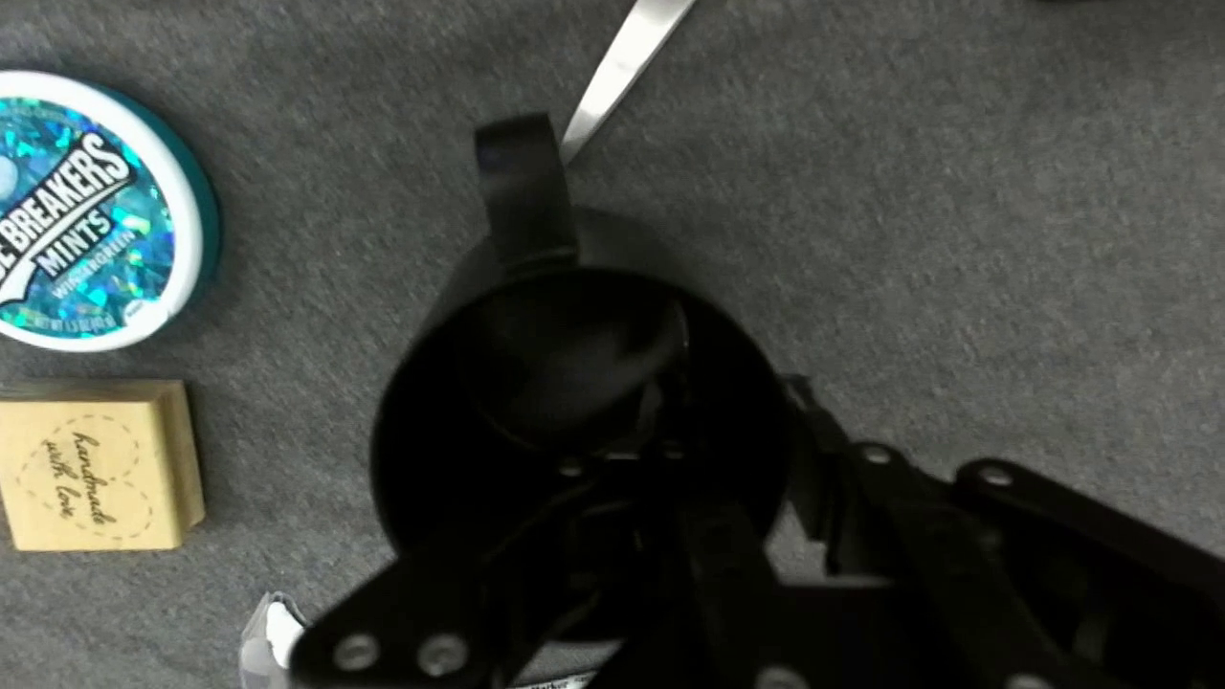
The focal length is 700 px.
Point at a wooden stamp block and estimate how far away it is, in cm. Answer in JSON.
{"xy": [96, 469], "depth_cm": 21.9}
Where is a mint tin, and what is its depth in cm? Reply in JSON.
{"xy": [91, 215], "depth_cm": 20.0}
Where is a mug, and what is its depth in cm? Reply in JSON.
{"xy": [574, 358], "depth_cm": 22.7}
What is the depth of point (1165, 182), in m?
0.244
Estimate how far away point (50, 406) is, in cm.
21.2
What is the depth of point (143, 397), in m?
0.219
